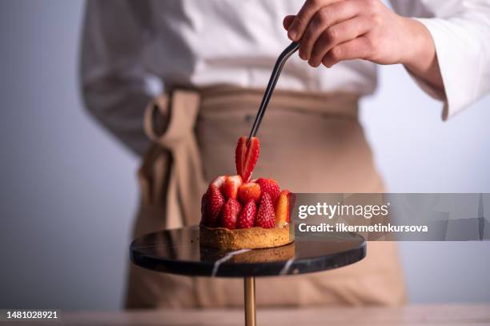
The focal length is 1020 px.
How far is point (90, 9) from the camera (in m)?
1.37
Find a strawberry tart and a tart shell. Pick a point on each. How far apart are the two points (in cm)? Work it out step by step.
Strawberry tart: pixel (246, 207), depth ≈ 86.3 cm
Tart shell: pixel (245, 237), depth ≈ 85.2 cm
Difference across the image ≈ 2.4 cm
Depth difference = 86.3 - 85.2 = 1.1 cm
Total distance = √(difference across the image² + depth difference²) = √(2.4² + 1.1²) = 2.6 cm
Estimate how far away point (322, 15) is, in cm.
86.4
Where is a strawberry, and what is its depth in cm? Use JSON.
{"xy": [247, 157], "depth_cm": 90.5}
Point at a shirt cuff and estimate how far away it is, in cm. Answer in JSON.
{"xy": [450, 66], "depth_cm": 96.9}
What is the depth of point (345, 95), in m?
1.13
